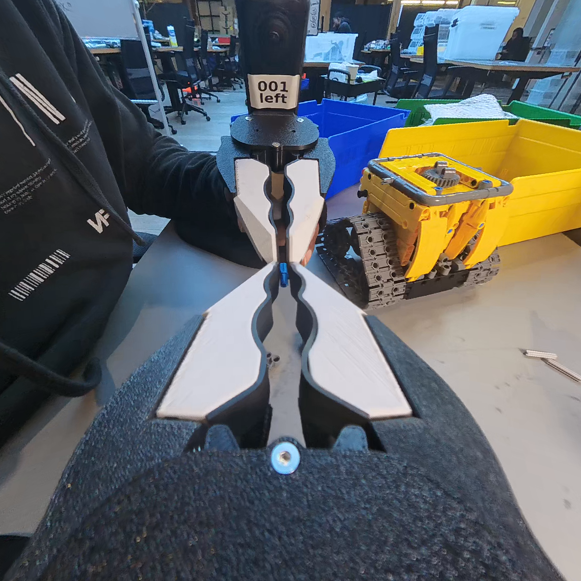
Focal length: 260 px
> How far from point [506, 410] is point [426, 560]?
1. 132 mm 2. 212 mm 3. 82 mm 4. 51 mm
2.
> Is point [153, 427] at a shallower depth than point [506, 410]?
1. Yes 2. No
1.
> Taking depth into account, what's the distance between point [485, 386] and point [353, 405]?
1. 357 mm 2. 116 mm 3. 203 mm 4. 66 mm
3.
> please estimate depth for point [70, 308]
1. 61 mm 2. 216 mm 3. 115 mm
2.
> Range to point [426, 560]?
1. 22 mm 2. 40 mm
2.
